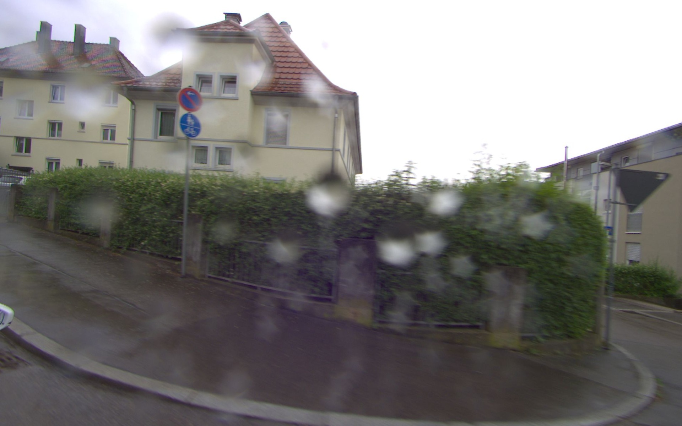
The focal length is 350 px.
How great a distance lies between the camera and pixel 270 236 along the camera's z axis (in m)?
5.33

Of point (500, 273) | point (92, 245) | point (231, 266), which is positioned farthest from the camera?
point (92, 245)

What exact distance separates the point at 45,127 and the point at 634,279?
129 ft

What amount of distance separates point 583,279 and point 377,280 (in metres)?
3.52

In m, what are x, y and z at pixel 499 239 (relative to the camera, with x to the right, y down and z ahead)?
(2.25, 0.24, 5.02)

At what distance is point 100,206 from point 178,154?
5.71 metres

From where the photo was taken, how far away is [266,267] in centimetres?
543

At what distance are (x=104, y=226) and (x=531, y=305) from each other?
8.75 metres

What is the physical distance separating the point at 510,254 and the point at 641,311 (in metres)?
12.0

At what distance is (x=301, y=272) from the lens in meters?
5.21

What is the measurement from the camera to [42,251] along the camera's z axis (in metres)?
6.99

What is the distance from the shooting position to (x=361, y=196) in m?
5.14

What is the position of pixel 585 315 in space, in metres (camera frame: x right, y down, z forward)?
(4.04, 1.49, 5.83)

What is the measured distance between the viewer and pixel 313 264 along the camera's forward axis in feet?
16.6

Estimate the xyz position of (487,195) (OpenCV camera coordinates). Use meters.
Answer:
(2.18, -0.39, 5.29)

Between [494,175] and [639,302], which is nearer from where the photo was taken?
[494,175]

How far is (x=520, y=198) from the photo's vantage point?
5402mm

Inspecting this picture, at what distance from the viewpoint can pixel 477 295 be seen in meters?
5.05

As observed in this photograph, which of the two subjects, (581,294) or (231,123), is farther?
(231,123)

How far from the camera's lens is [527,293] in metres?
5.18

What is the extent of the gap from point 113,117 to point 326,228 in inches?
1154

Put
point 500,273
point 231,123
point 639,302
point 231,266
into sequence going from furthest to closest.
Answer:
point 639,302, point 231,123, point 231,266, point 500,273

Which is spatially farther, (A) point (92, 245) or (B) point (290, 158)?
(B) point (290, 158)
